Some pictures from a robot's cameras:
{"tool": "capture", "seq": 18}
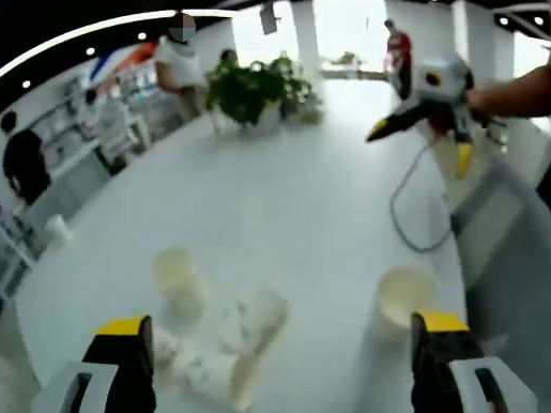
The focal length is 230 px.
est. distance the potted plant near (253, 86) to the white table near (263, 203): 0.404 m.
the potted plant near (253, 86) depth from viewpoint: 0.636 m.
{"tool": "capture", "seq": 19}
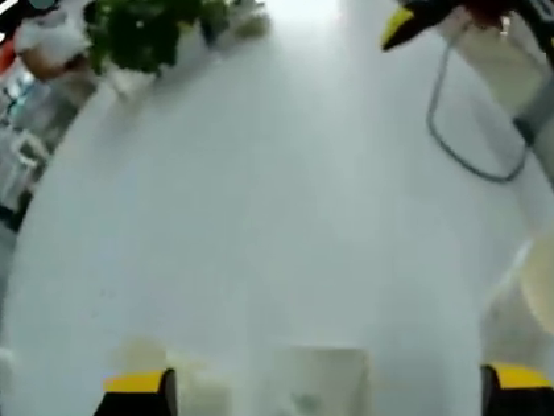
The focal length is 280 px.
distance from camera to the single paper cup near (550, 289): 0.101 m.
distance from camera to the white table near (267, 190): 0.317 m.
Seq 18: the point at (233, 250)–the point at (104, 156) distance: 2.621 m.
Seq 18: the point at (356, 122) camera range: 0.780 m.
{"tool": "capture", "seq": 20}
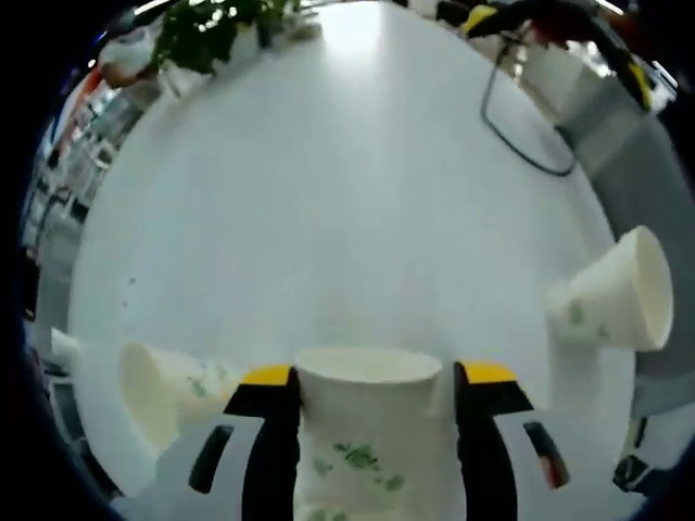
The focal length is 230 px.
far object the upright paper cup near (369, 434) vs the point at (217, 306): The point at (217, 306).
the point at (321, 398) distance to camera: 0.076 m.
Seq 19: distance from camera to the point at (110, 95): 0.787 m.
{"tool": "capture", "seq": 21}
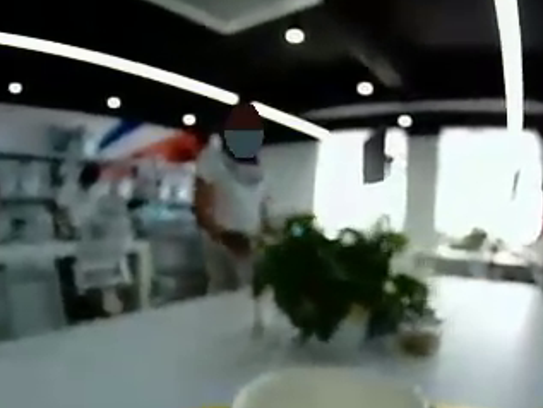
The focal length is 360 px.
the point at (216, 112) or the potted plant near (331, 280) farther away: The point at (216, 112).
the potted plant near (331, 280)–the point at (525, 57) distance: 3.619 m.
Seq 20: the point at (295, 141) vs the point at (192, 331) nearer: The point at (192, 331).
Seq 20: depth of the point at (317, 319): 0.148 m.
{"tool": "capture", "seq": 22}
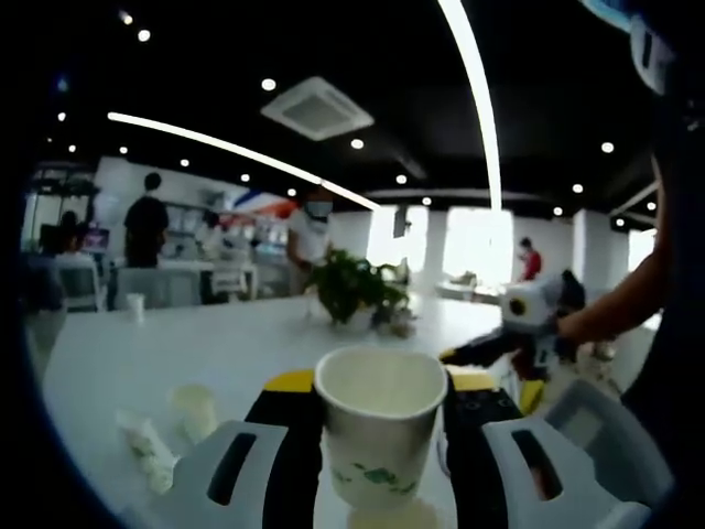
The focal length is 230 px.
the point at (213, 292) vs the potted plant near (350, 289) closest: The potted plant near (350, 289).
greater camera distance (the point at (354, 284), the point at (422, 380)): The point at (354, 284).
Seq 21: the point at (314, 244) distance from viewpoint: 0.702 m.
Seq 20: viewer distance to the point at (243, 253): 0.167 m.
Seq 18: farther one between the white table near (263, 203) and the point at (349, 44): The point at (349, 44).
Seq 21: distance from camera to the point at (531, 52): 2.688 m.
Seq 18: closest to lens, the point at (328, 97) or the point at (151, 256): The point at (151, 256).
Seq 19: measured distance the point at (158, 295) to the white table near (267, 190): 0.171 m.
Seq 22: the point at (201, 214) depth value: 3.694 m.
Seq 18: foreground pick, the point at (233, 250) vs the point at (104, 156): The point at (233, 250).
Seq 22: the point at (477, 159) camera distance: 3.219 m.
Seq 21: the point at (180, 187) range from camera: 5.468 m.
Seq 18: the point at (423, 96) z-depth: 0.268 m.
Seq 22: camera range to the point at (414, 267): 5.469 m.
